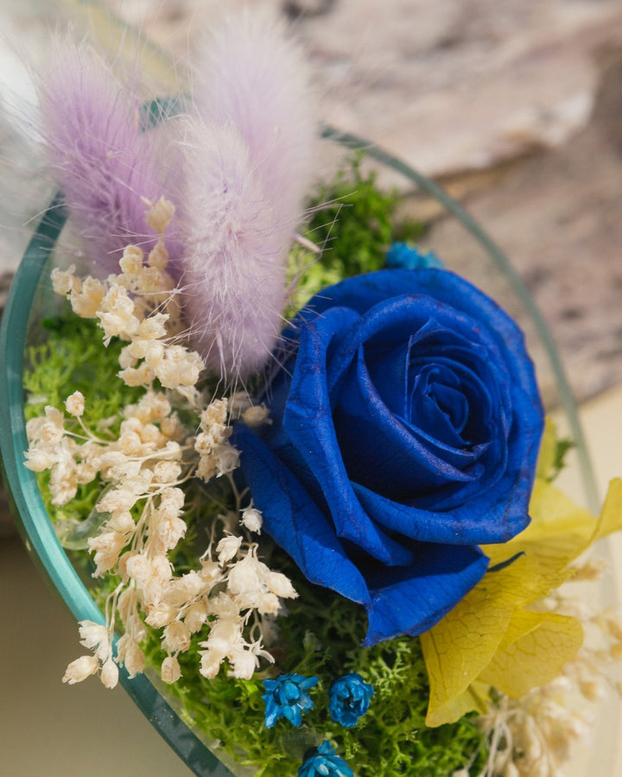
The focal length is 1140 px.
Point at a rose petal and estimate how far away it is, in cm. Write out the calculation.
Location: (325, 443)
Opposite edges: (302, 331), (380, 560)
Size in pixels = √((380 − 302)² + (560 − 331)²) = 242 px
Actual size ≈ 3.1 cm
Depth = focal length × actual size ÷ size in pixels = 1140 × 3.1 ÷ 242 = 14.6 cm
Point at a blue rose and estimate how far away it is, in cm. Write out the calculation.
Location: (398, 442)
Opposite edges: (370, 644), (419, 271)
Size in pixels = √((419 − 370)² + (644 − 271)²) = 376 px
Actual size ≈ 5.1 cm
Depth = focal length × actual size ÷ size in pixels = 1140 × 5.1 ÷ 376 = 15.5 cm
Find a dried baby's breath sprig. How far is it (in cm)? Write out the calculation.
Location: (158, 487)
Opposite edges: (151, 211), (203, 673)
Size in pixels = √((203 − 151)² + (673 − 211)²) = 465 px
Actual size ≈ 6.2 cm
Depth = focal length × actual size ÷ size in pixels = 1140 × 6.2 ÷ 465 = 15.2 cm
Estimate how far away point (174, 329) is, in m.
0.16
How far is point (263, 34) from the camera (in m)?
0.16
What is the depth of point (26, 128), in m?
0.16
